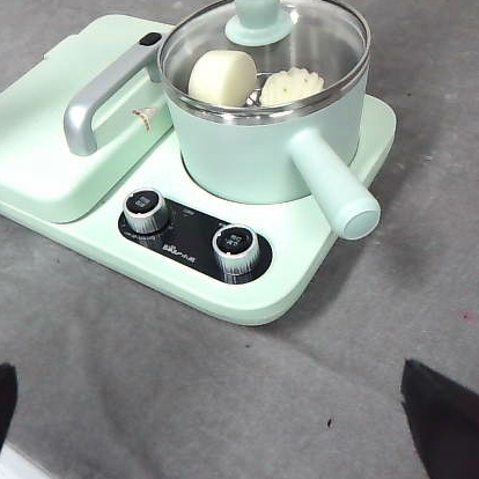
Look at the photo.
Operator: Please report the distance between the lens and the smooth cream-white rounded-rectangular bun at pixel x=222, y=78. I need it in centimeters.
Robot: 41.0 cm
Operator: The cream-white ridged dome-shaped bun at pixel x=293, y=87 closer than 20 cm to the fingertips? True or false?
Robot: False
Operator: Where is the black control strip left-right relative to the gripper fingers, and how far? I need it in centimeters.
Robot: Left: 1.7 cm
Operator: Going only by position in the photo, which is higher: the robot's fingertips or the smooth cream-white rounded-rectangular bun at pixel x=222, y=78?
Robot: The smooth cream-white rounded-rectangular bun at pixel x=222, y=78
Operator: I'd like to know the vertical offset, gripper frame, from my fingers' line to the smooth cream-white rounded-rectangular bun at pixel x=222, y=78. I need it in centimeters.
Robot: Up: 5.3 cm
